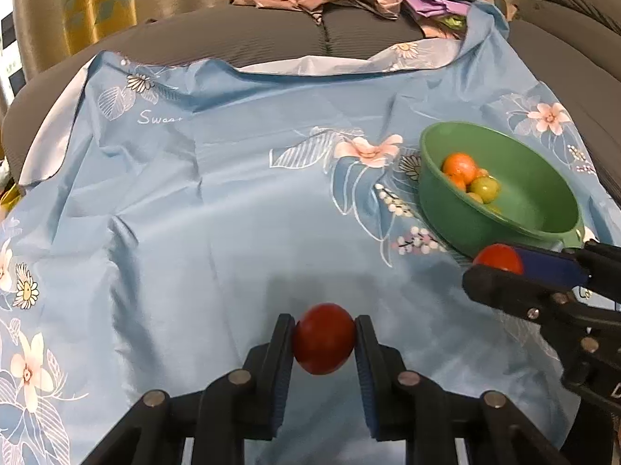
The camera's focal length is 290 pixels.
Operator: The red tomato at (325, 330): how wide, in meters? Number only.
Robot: 0.028
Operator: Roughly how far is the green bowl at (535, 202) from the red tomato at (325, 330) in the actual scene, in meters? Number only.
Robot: 0.367
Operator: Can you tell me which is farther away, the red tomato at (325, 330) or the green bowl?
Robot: green bowl
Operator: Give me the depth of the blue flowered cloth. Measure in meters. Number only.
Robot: 0.290
